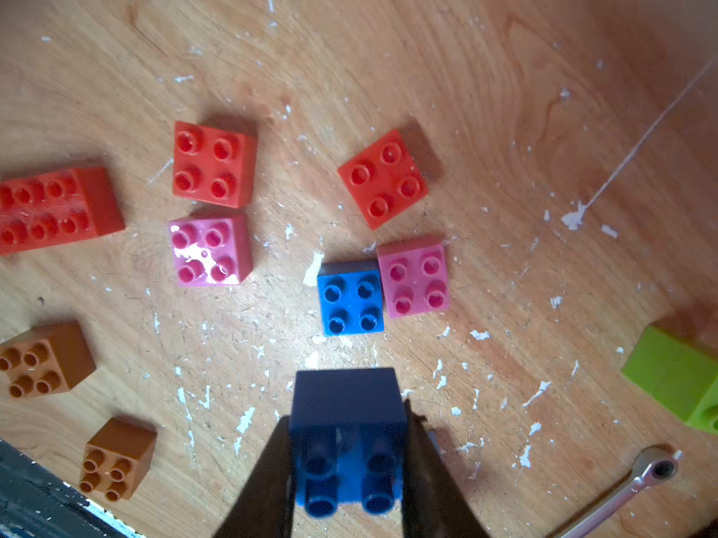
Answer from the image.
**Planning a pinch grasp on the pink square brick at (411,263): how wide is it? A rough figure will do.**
3cm

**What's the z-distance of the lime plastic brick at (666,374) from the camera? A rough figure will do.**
16cm

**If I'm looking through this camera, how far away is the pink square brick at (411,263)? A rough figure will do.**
15cm

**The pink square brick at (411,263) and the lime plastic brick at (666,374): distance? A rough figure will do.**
14cm

